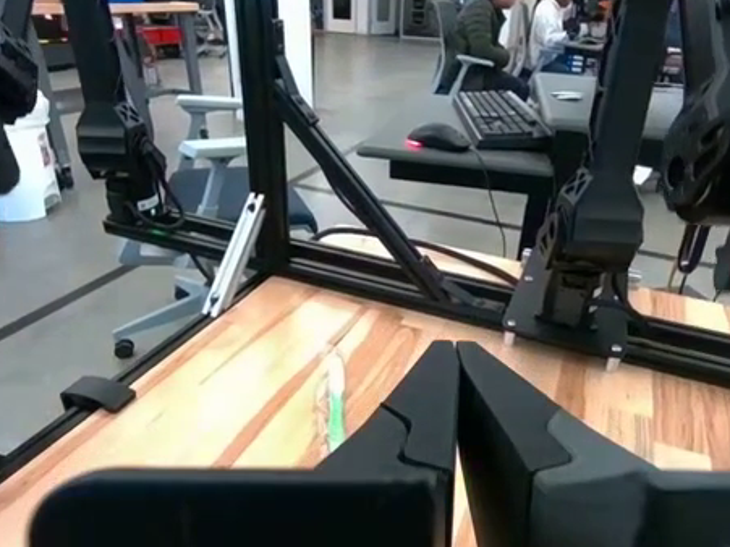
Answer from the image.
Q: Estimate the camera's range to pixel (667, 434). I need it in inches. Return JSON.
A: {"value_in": 17.1}
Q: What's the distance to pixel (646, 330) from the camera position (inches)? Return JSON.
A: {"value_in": 21.0}
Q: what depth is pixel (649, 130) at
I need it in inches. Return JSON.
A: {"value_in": 32.3}
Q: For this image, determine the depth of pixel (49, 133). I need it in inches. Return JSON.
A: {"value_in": 116.7}
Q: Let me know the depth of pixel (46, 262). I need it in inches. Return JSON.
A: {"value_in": 95.6}
